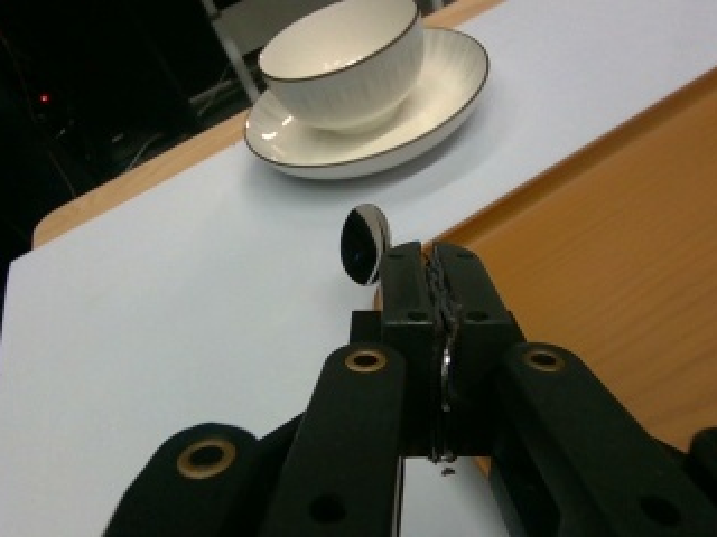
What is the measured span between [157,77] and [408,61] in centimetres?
150.7

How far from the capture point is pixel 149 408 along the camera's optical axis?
25.7 centimetres

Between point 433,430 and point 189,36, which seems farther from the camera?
point 189,36

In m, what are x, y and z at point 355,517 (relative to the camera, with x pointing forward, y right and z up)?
(0.048, 0.000, -0.025)

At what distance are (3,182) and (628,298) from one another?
1.46 m

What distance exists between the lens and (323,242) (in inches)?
11.90

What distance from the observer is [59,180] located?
1312 millimetres

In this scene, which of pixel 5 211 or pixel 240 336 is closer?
pixel 240 336

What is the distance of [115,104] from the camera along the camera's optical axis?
5.941 ft

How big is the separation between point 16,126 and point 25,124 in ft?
0.06

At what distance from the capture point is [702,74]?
300mm

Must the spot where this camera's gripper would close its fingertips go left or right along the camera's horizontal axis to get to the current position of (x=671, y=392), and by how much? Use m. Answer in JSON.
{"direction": "right", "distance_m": 0.104}

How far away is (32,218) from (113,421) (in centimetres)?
131.4

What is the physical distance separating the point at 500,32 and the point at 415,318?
0.41 metres

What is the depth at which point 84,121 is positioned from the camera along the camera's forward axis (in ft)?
5.96

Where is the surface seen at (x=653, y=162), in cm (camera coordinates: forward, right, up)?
(26.0, 16.3, 5.9)

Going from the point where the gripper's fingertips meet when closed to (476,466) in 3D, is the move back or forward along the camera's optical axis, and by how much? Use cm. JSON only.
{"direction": "forward", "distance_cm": 7.4}

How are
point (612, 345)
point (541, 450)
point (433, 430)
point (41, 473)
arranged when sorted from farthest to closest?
1. point (41, 473)
2. point (612, 345)
3. point (433, 430)
4. point (541, 450)

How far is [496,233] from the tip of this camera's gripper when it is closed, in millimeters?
160

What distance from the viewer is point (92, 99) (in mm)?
1850

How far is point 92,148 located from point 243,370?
1807 mm

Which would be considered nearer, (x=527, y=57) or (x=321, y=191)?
(x=321, y=191)

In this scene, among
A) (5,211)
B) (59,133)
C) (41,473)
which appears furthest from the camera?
(59,133)

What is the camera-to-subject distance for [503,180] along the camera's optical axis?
0.29 metres

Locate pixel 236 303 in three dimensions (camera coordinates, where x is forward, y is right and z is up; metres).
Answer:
(0.290, -0.071, -0.020)

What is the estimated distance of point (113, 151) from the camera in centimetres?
196.1

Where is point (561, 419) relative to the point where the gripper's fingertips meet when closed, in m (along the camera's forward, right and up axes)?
(-0.050, 0.011, -0.017)
